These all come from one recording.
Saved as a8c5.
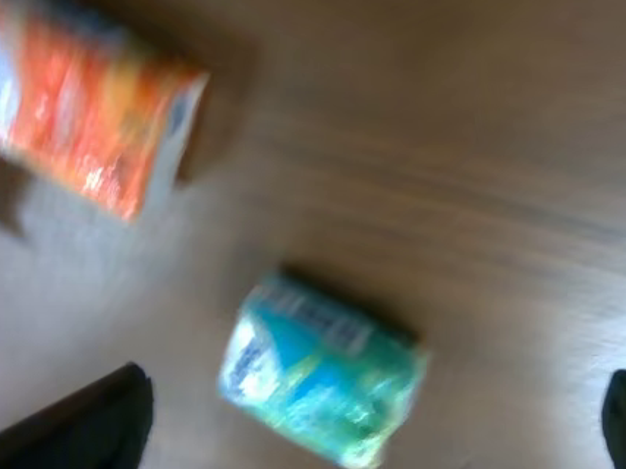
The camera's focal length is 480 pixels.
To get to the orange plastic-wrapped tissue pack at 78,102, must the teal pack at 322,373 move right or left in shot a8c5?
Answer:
left
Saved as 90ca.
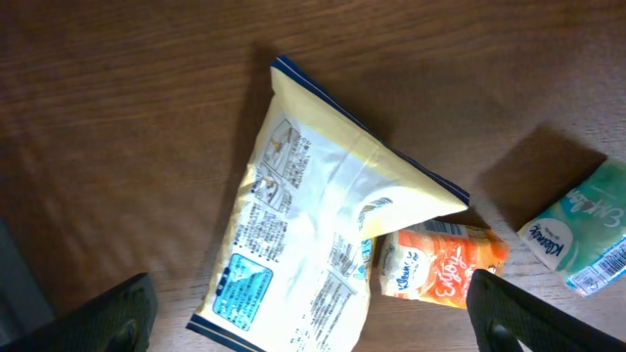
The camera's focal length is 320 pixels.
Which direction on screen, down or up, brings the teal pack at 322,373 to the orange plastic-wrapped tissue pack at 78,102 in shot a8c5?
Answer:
up
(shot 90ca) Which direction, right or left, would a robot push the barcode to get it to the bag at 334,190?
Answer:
left
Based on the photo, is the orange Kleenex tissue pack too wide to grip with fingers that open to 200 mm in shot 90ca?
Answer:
No
